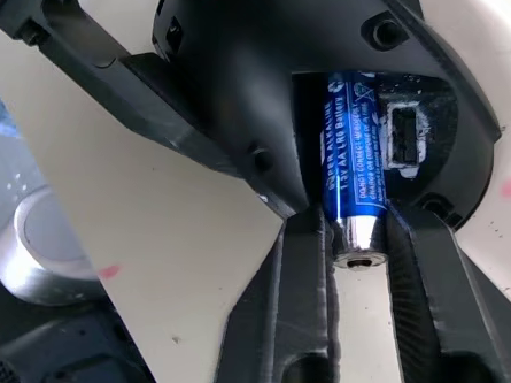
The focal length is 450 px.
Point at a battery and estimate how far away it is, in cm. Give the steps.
Location: (354, 197)
Edge pixels: (345, 71), (358, 269)
Size in pixels = sqrt((358 - 345)**2 + (269 - 71)**2) = 198 px
Actual size ~ 4.7 cm
Depth = focal length * actual size / size in pixels = 450 * 4.7 / 198 = 10.7 cm
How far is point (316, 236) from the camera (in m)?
0.082
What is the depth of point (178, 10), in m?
0.128
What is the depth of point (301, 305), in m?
0.065
